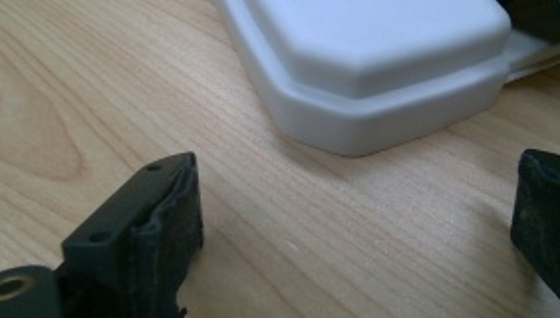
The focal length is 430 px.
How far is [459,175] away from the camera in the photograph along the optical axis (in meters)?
0.108

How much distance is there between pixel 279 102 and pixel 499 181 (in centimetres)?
6.0

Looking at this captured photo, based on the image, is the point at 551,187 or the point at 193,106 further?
the point at 193,106

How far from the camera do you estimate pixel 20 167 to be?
0.118 m

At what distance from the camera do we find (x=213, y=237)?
0.106m

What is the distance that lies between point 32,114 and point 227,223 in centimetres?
6.5

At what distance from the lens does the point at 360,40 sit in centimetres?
9.3

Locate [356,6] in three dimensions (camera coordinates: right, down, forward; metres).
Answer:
(0.018, -0.035, 0.098)

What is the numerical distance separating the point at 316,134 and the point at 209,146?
0.097 feet

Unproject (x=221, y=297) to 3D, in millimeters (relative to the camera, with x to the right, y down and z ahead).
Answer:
(-13, 31, 99)

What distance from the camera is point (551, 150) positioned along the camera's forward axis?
0.359 ft

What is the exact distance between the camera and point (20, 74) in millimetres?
133

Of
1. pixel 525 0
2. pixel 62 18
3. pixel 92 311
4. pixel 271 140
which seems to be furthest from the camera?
pixel 62 18

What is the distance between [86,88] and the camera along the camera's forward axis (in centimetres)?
12.9

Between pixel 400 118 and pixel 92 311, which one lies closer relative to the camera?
pixel 92 311

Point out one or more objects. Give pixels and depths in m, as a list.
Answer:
- lid [368,58]: 0.091 m

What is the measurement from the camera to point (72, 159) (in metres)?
0.118

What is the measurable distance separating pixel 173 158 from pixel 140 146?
0.109 feet
